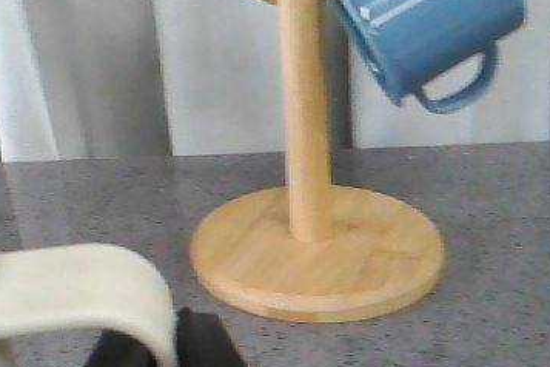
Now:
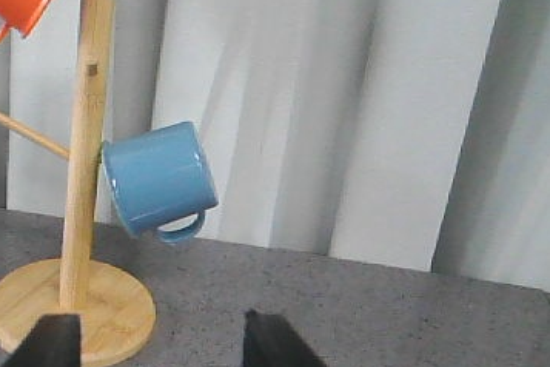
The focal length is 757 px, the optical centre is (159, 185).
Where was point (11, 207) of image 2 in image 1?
[180, 153]
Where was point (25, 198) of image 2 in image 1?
[196, 137]
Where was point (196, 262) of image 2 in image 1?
[458, 171]
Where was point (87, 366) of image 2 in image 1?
[371, 311]
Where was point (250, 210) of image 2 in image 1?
[516, 90]
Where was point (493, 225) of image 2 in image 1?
out of view
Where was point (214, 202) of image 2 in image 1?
[528, 21]
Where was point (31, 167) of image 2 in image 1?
[199, 91]
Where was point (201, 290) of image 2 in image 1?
[485, 200]
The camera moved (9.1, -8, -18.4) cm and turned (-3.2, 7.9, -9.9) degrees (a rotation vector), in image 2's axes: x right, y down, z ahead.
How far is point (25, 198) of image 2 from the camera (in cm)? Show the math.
Match in image 1: (196, 137)
Lens distortion: small
Corrected for the turn = (196, 137) rotated by (3.2, -7.9, 9.9) degrees = (103, 92)
Parallax in y = 92 - 198 = -106 px
Pixels from centre = 92 - 185 = -93 px
Depth = (focal length * move down - pixels from centre * move ahead) / parallax = (757 * (-8) - (-93) * (-18.4)) / (-106) = (-6056 - 1711.2) / (-106) = -7767.2 / (-106) = 73.3 cm
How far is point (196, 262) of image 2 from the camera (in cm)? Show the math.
Match in image 1: (458, 171)
Lens distortion: small
Corrected for the turn = (458, 171) rotated by (3.2, -7.9, 9.9) degrees = (345, 171)
Parallax in x = 345 - 196 = 149 px
Pixels from centre = 345 - 159 = 186 px
Depth = (focal length * move right - pixels from centre * move ahead) / parallax = (757 * 9.1 - 186 * (-18.4)) / 149 = (6888.7 - (-3422.4)) / 149 = 10311.1 / 149 = 69.2 cm
